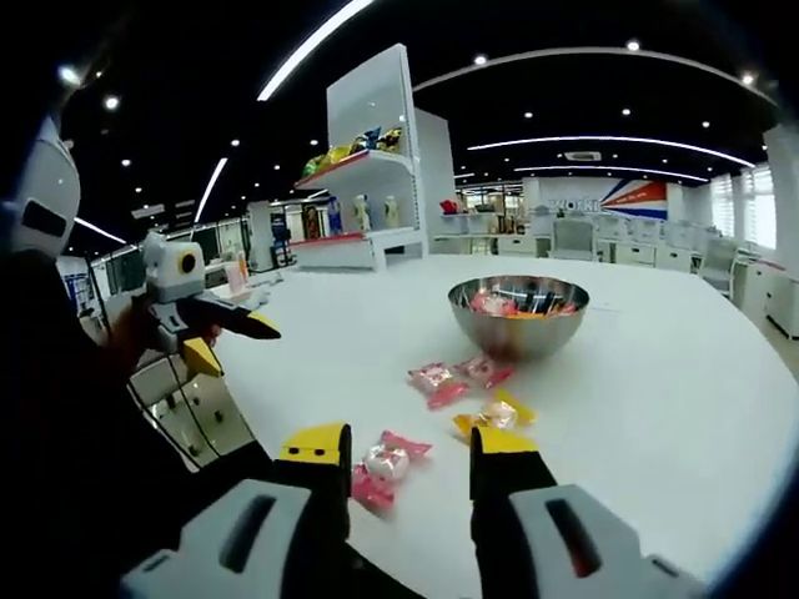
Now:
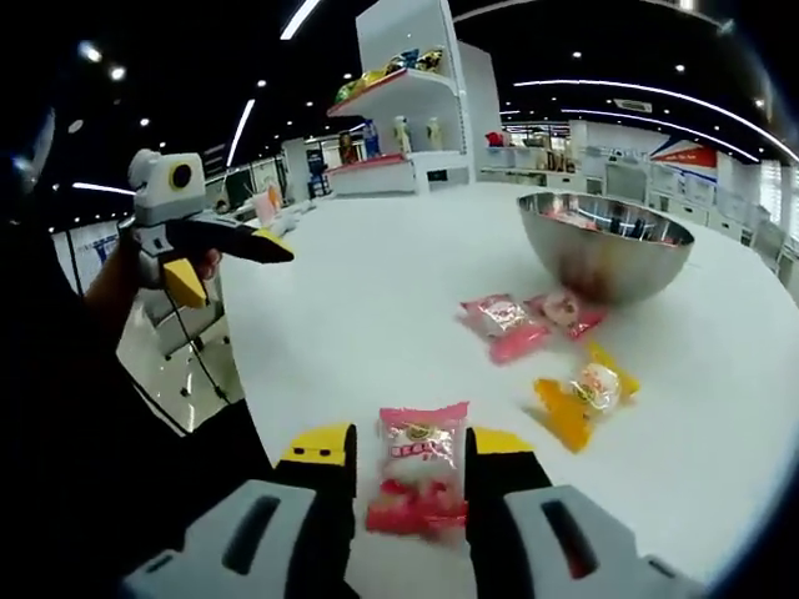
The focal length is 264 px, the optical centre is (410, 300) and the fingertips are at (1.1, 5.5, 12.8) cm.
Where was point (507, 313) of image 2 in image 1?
[439, 376]
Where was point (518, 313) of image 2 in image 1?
[446, 376]
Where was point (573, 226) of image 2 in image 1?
[486, 313]
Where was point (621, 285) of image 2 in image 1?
[525, 349]
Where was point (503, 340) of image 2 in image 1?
[435, 394]
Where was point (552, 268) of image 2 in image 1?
[475, 340]
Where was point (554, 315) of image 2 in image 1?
[474, 374]
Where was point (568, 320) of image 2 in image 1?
[484, 377]
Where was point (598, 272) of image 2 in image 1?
[506, 343]
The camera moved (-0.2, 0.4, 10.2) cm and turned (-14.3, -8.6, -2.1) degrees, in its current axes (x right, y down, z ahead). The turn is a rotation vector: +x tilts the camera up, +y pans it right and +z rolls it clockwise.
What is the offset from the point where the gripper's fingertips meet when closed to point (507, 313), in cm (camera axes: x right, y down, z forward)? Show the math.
Match in image 1: (439, 376)
Lens distortion: too large to triangulate
Depth by eye ≈ 19.7 cm
Right of the camera ≈ 7.5 cm
Down from the camera ≈ 1.0 cm
Offset = (right, down, depth) − fingertips = (7.5, 1.0, 19.7) − (1.1, 5.5, 12.8) = (6.4, -4.5, 6.9) cm
Between the fingers? no
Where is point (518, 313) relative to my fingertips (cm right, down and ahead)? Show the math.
Match in image 1: (446, 376)
Lens distortion: too large to triangulate
Depth by eye ≈ 19.4 cm
Right of the camera ≈ 8.4 cm
Down from the camera ≈ 1.0 cm
Offset = (right, down, depth) − fingertips = (8.4, 1.0, 19.4) − (1.1, 5.5, 12.8) = (7.3, -4.5, 6.6) cm
Between the fingers? no
